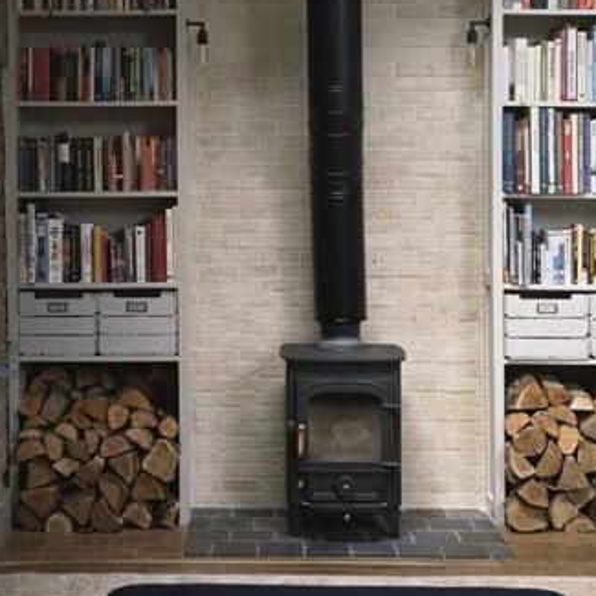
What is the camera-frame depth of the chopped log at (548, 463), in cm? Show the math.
Edge pixels: (555, 443), (538, 478)
Physical size across the line of sight ≈ 13.1 cm
Apparent size = sqrt((555 - 538)^2 + (478 - 443)^2) = 39 px
Focal length ≈ 1280 px
Distance = focal length * physical size / apparent size = 1280 * 13.1 / 39 = 429.9 cm
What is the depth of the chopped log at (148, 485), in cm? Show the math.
Edge pixels: (131, 491), (169, 491)
Physical size across the line of sight ≈ 13.0 cm
Apparent size = 169 - 131 = 38 px
Distance = focal length * physical size / apparent size = 1280 * 13.0 / 38 = 437.9 cm
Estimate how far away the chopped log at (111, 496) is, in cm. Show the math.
Edge pixels: (100, 475), (124, 508)
Physical size across the line of sight ≈ 13.5 cm
Apparent size = sqrt((124 - 100)^2 + (508 - 475)^2) = 41 px
Distance = focal length * physical size / apparent size = 1280 * 13.5 / 41 = 421.5 cm
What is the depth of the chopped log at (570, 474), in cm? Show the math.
Edge pixels: (571, 456), (571, 492)
Physical size across the line of sight ≈ 12.2 cm
Apparent size = 492 - 456 = 36 px
Distance = focal length * physical size / apparent size = 1280 * 12.2 / 36 = 433.8 cm
